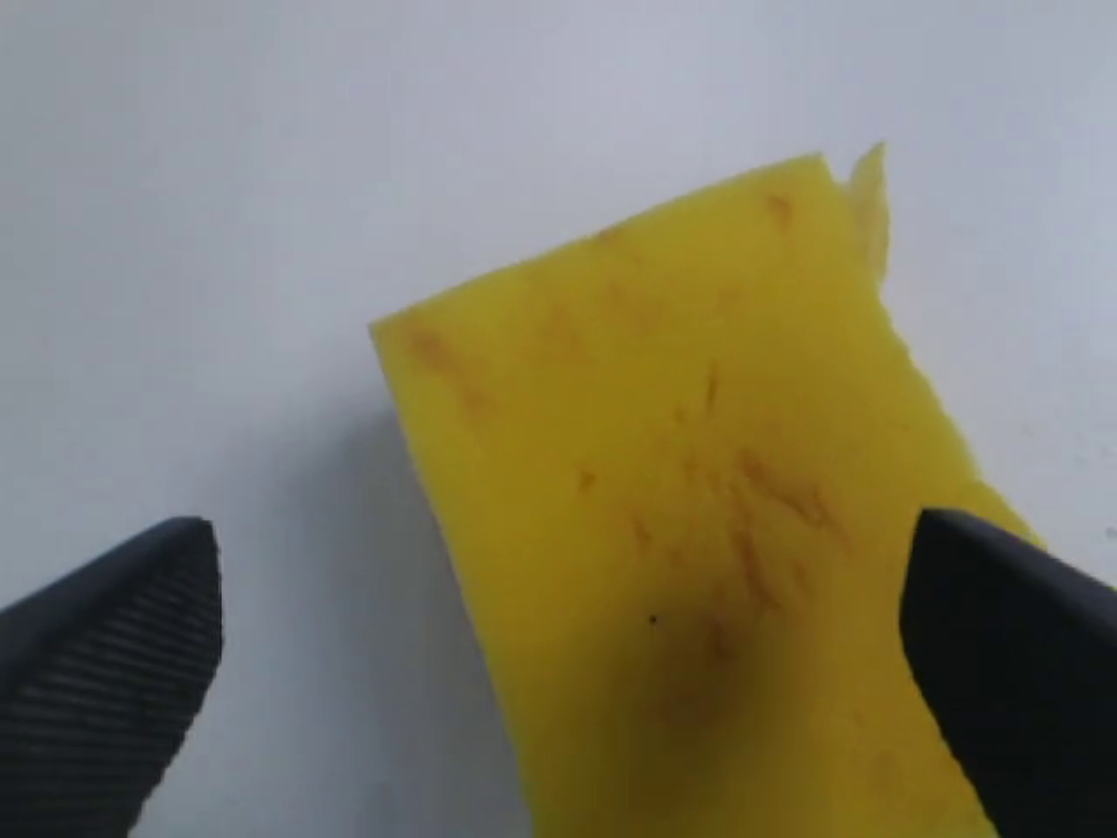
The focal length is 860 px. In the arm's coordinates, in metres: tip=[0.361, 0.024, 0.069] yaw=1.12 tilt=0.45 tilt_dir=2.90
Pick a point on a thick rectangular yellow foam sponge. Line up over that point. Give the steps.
Thick rectangular yellow foam sponge: pixel (698, 526)
Going straight down, the gripper lands at: (583, 573)
Gap right in the image: about 0.020 m
Gap up in the image: about 0.009 m
Image right, in the arm's axes = (cos(yaw), sin(yaw)) = (cos(1.12), sin(1.12)) = (0.436, 0.900)
Image up, in the arm's axes = (-sin(yaw), cos(yaw)) = (-0.900, 0.436)
Move = gap right * image right + gap up * image up = 0.020 * (0.436, 0.900) + 0.009 * (-0.900, 0.436) = (0.001, 0.022) m
Target = tip + move = (0.361, 0.024) + (0.001, 0.022) = (0.362, 0.046) m
Distance to move = sqrt(0.001^2 + 0.022^2) = 0.022 m
Lined up to begin with (within 0.02 m)? 0.022 >= 0.02, so no
